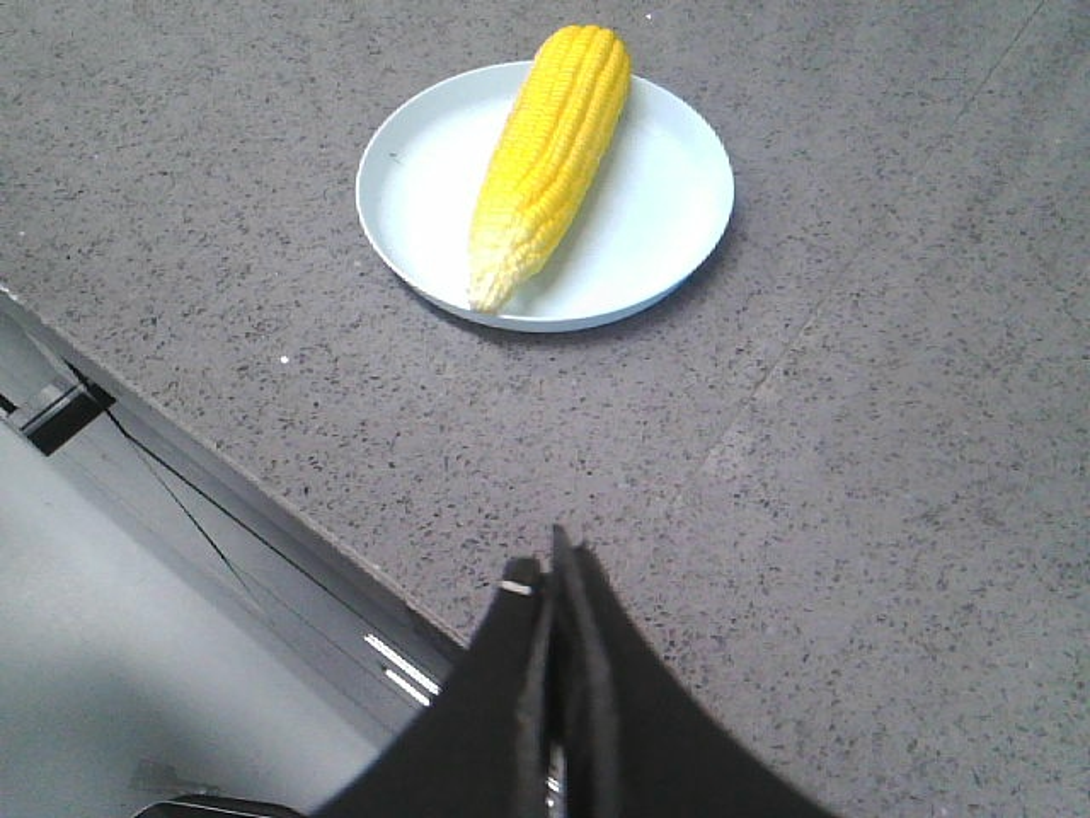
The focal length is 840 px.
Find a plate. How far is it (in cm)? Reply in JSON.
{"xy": [653, 217], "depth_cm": 41.9}
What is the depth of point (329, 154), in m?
0.453
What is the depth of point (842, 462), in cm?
34.4
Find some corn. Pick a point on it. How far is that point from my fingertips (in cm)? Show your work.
Where the fingertips would meet: pixel (561, 619), depth ≈ 11.7 cm
Corn: pixel (562, 120), depth ≈ 39.1 cm
Ahead = object depth - fingertip depth = 39.1 - 11.7 = 27.4 cm
Right of the fingertips ≈ 0.8 cm
Down from the fingertips ≈ -15.7 cm
Straight-line distance = sqrt(ahead^2 + right^2 + down^2) = sqrt(27.4^2 + 0.8^2 + (-15.7)^2) = 31.6 cm
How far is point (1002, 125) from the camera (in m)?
0.462
